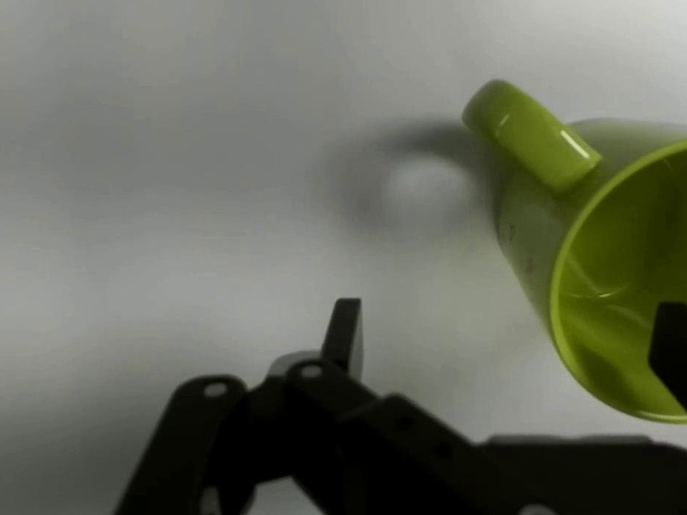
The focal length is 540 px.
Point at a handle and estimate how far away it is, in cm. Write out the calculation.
Pixel: (531, 135)
Edge pixels: (476, 93), (584, 177)
Span in the image = √((584 - 476)² + (177 - 93)²) = 137 px
Actual span ≈ 4.5 cm
Distance = focal length · actual span / span in the image = 540 · 4.5 / 137 = 17.7 cm
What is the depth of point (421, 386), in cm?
26.3
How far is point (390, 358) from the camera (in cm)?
25.8
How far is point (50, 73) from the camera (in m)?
0.216
